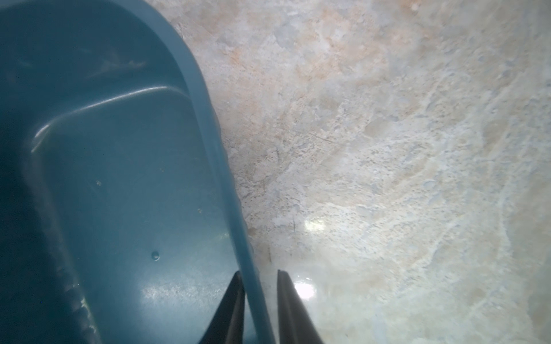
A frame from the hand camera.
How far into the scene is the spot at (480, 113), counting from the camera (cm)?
Roughly 12.7 centimeters.

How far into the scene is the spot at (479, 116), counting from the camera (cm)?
Roughly 12.7 centimeters.

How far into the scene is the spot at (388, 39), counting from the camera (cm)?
Roughly 12.4 centimeters.

